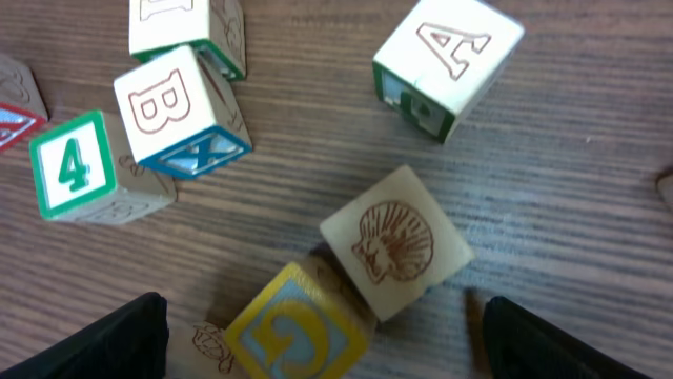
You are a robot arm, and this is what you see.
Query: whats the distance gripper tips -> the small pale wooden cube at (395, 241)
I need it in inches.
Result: Roughly 1.1 in
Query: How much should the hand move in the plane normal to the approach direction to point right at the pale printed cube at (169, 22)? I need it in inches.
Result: 2.1 in to the left / 2.9 in up
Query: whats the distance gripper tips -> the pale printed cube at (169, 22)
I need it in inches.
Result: Roughly 4.1 in
